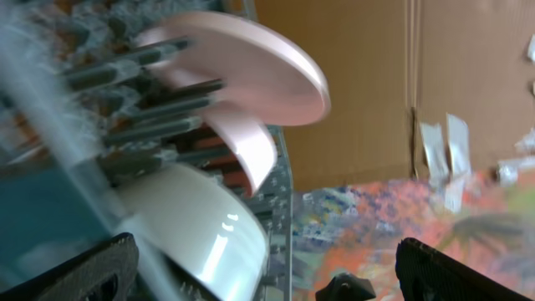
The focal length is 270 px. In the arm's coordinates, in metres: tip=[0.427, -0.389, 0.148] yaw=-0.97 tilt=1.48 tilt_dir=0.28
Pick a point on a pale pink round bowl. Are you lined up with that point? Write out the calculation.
Pale pink round bowl: at (238, 38)
Spot straight below the gripper: (29, 274)
Gap right in the picture ≈ -0.019 m (measured parallel to the ground, though from here the point appears right of the landing spot)
Gap up in the picture ≈ 0.144 m
Picture right, in the arm's axes = (cos(yaw), sin(yaw)) = (cos(-0.97), sin(-0.97)) = (0.565, -0.825)
Picture up, in the arm's axes = (-sin(yaw), cos(yaw)) = (0.825, 0.565)
Move = gap right × picture right + gap up × picture up = -0.019 × (0.565, -0.825) + 0.144 × (0.825, 0.565) = (0.108, 0.097) m
Goal = tip + move = (0.427, -0.389) + (0.108, 0.097) = (0.535, -0.292) m
Distance to move = √(0.108² + 0.097²) = 0.145 m
Lined up (within 0.02 m)? 0.145 ≥ 0.02, so no
